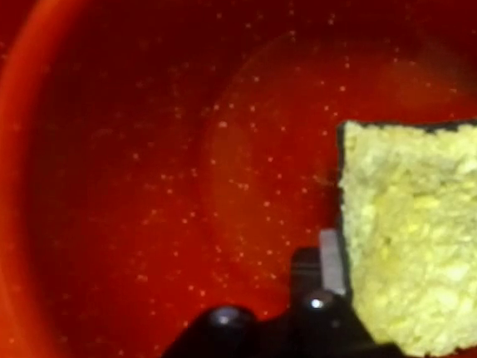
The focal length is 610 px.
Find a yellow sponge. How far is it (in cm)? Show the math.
Location: (442, 227)
Opposite edges: (442, 126), (452, 353)
Span in the image = √((452 − 442)² + (353 − 126)²) = 227 px
Actual span ≈ 6.2 cm
Depth = focal length × actual span / span in the image = 610 × 6.2 / 227 = 16.7 cm
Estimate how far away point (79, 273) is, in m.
0.161
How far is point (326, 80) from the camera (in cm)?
17.1
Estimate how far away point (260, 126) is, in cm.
17.4
